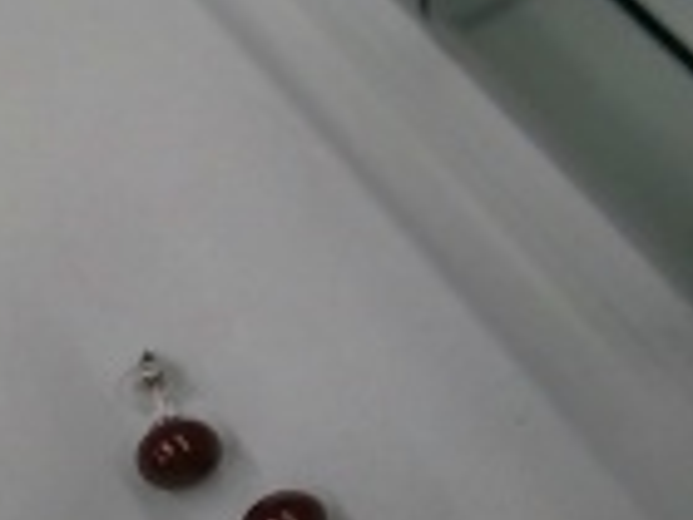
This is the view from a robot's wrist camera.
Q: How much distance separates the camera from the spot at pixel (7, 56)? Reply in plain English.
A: The depth is 0.17 metres.
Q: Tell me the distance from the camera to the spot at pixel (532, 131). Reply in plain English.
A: Depth: 0.16 metres.
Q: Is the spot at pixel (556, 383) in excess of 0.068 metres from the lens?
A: Yes
